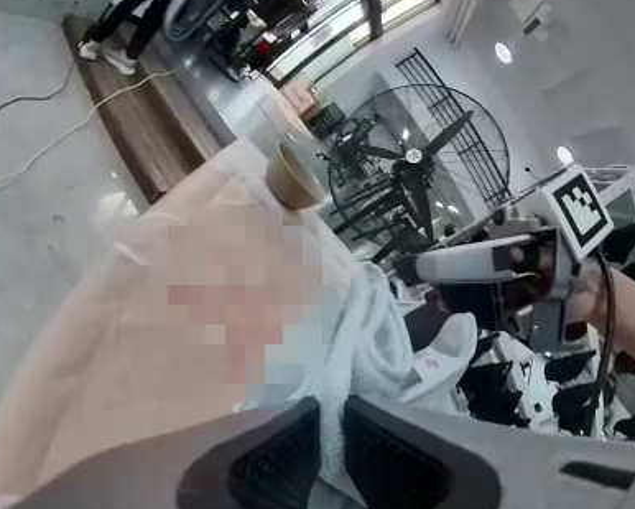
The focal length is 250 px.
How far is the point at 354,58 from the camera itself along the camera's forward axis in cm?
498.1

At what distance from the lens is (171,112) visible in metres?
1.305

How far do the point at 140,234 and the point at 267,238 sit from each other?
15.0cm

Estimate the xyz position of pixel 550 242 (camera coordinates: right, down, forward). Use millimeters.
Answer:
(193, -13, 161)

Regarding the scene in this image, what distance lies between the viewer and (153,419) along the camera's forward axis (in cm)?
9.2

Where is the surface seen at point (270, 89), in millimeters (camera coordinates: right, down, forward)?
(-836, -2922, 3991)

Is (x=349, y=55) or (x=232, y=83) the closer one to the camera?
(x=232, y=83)

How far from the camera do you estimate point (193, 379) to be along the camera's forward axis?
122 mm

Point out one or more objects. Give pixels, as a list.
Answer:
- cloth (364, 341)

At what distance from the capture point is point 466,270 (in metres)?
0.178

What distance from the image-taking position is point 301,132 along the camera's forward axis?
3923 mm

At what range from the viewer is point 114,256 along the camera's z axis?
12.3 centimetres

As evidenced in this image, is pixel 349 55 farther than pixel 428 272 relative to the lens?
Yes

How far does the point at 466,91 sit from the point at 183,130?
267.38 inches

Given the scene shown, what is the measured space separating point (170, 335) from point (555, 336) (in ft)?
1.000

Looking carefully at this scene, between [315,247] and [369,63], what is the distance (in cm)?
673.9

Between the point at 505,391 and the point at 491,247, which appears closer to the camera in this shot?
the point at 491,247

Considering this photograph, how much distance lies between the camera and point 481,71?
4767mm
